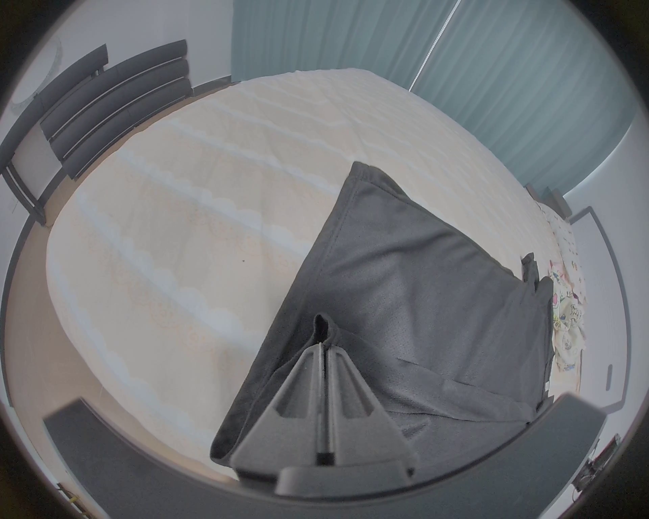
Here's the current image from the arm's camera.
depth of the spot at pixel (295,153)
0.188 m
Check whether the distance from the camera to the spot at pixel (181,319) exceeds 0.058 m. (yes/no)
yes
Check whether the spot at pixel (403,126) lies at a greater depth than the spot at pixel (360,162). (yes/no)
yes
How far is the spot at pixel (315,327) from me, looking through this camera?
0.110 m
The spot at pixel (290,299) is how far from the camera?
0.119 m
Report the depth value at the spot at pixel (213,353).
0.093 m
